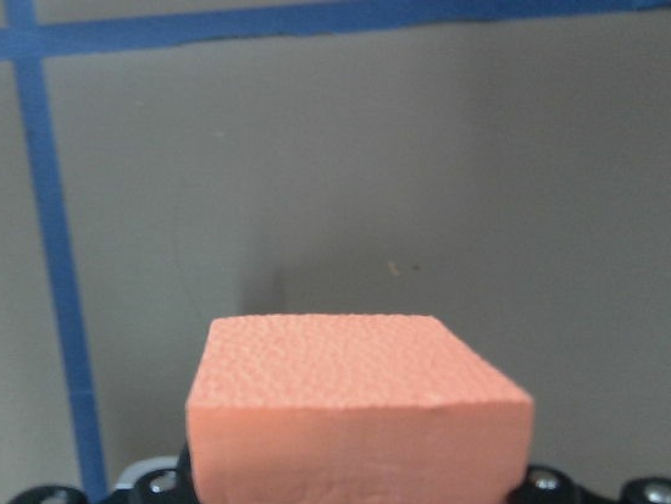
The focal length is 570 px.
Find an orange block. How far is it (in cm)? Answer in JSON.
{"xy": [358, 444], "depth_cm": 9.4}
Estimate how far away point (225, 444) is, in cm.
9.3
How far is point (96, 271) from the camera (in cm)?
17.6
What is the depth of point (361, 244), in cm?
17.4
